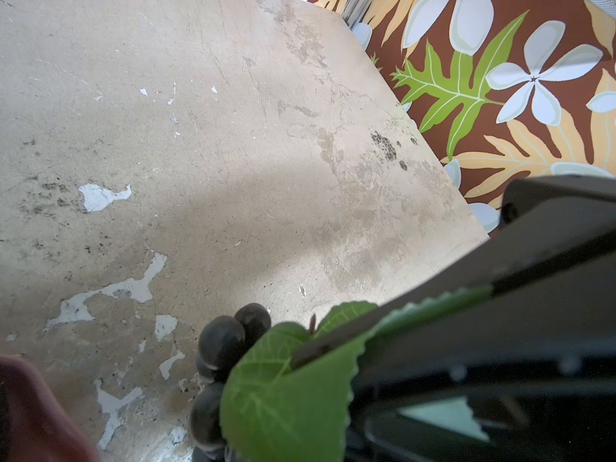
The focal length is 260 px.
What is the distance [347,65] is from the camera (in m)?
0.489

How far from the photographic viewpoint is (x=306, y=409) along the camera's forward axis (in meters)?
0.054

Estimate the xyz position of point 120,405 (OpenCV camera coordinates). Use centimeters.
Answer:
(-10.5, 9.2, 14.7)

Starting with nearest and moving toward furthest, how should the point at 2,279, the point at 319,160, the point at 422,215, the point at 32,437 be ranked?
the point at 32,437, the point at 2,279, the point at 319,160, the point at 422,215

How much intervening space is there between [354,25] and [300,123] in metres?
0.481

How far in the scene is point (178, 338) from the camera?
0.570 ft

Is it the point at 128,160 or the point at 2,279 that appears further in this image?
the point at 128,160

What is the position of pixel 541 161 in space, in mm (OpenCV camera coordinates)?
(422, -118, 466)

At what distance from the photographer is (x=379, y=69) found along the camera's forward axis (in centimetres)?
64.1

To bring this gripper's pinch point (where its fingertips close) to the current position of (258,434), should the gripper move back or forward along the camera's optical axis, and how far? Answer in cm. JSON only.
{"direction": "back", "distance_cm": 3.7}

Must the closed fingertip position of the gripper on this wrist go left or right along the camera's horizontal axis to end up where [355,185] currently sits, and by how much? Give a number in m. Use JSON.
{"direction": "right", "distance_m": 0.062}

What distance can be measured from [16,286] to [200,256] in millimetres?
98

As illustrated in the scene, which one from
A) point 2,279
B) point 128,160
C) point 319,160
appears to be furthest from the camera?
point 319,160

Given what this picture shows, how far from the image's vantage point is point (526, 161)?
19.03 inches

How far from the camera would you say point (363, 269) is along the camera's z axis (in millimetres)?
288

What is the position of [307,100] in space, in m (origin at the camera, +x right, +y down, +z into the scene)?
(0.000, -0.175, 0.370)

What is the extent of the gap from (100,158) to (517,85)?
62.7 cm

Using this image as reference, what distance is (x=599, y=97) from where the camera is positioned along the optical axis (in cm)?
39.7

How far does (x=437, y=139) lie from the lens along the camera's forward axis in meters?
0.585

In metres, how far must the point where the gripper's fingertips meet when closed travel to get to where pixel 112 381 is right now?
0.127

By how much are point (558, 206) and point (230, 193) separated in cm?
22.4

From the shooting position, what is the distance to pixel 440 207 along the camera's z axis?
0.440 metres

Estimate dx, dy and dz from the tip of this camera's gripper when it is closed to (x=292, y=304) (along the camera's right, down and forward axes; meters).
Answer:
(-0.014, 0.010, 0.131)

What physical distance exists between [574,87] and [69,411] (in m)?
0.689

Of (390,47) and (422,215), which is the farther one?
(390,47)

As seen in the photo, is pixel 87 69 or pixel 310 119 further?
pixel 310 119
